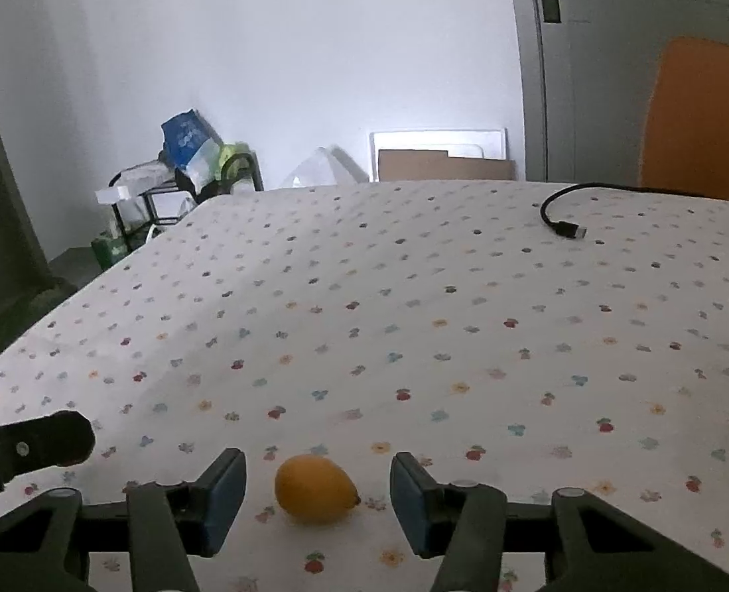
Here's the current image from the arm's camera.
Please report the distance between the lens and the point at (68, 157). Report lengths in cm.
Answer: about 207 centimetres
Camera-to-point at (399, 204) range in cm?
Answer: about 41 centimetres
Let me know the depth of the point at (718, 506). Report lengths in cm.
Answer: about 13 centimetres
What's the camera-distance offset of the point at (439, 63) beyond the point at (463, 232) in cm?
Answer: about 111 centimetres
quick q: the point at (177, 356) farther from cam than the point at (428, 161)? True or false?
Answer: false
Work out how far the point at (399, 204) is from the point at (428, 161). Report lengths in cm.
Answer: about 122 centimetres
